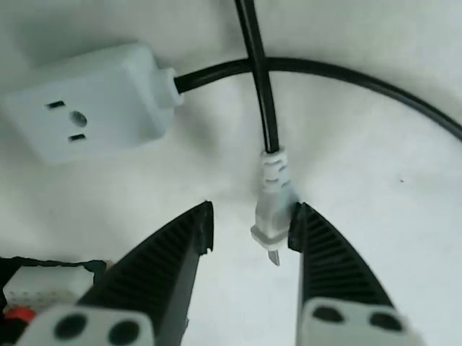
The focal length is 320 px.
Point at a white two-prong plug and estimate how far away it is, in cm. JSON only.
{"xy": [273, 217], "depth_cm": 13.4}
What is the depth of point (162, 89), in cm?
10.4
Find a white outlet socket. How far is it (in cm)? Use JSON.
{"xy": [94, 101], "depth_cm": 10.3}
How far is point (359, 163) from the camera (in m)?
0.121
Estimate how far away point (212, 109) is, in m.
0.119
